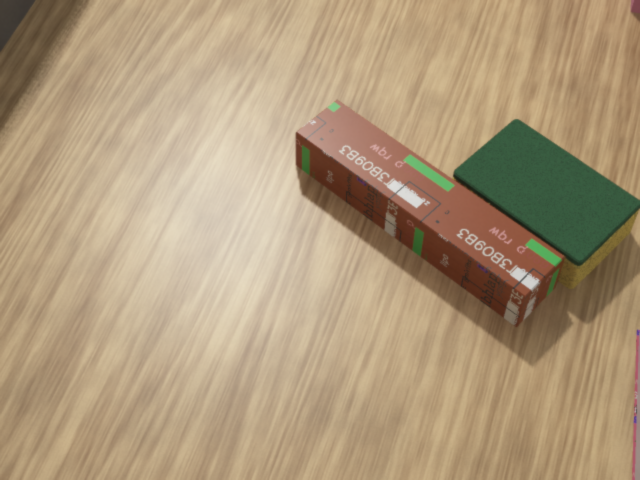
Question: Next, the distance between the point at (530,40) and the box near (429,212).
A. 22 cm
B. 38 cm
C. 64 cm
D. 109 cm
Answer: A. 22 cm

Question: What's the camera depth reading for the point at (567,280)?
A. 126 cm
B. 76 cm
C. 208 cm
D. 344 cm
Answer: B. 76 cm

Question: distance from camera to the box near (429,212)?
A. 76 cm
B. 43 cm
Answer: A. 76 cm

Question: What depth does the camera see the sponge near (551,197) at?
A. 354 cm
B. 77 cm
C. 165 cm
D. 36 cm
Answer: B. 77 cm

